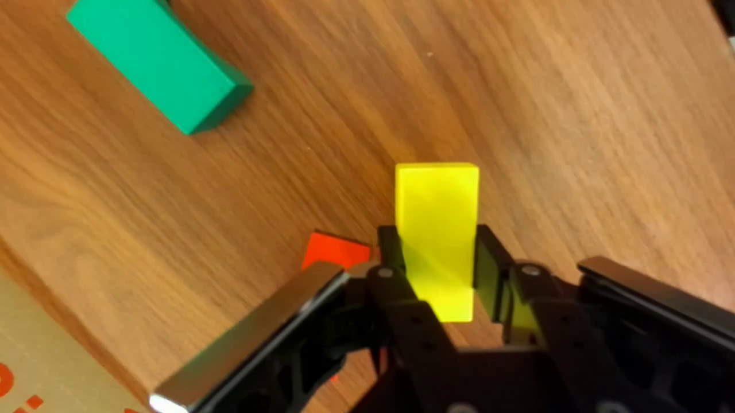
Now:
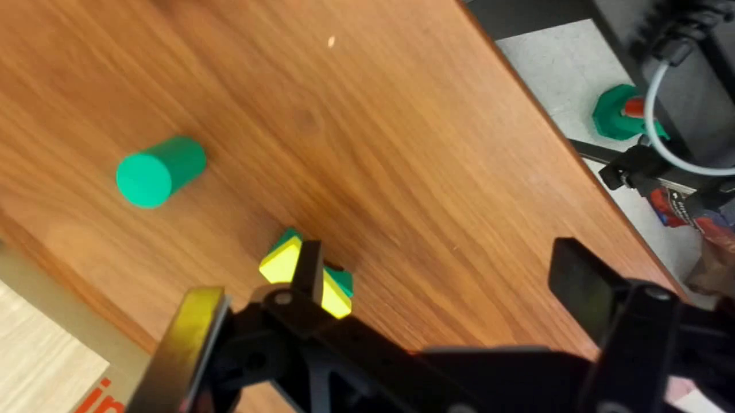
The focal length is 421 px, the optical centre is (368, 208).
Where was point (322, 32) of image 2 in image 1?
out of view
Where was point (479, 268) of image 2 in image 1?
[469, 94]
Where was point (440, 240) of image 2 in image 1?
[407, 30]
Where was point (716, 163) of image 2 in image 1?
out of view
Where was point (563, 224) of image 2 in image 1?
[619, 26]
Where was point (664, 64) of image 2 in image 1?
out of view
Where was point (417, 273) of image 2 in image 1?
[364, 92]
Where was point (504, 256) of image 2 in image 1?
[513, 76]
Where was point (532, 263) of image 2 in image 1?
[559, 94]
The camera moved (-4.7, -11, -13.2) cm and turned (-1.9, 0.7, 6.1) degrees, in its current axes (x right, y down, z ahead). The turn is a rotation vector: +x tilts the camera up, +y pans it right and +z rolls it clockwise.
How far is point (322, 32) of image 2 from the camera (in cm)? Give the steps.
Match in image 1: out of view, so can't triangulate
Estimated depth: about 26.9 cm
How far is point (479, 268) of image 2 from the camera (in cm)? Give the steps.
Match in image 1: (469, 94)
Lens distortion: small
With the camera's turn undone = (469, 94) rotated by (1.9, -0.7, -6.1) degrees = (451, 69)
Shift in y = 69 - 268 = -199 px
Pixels from centre = 69 - 208 = -139 px
Depth = (focal length * move down - pixels from centre * move ahead) / shift = (421 * (-11) - (-139) * (-13.2)) / (-199) = (-4631 - 1834.8) / (-199) = -6465.8 / (-199) = 32.5 cm
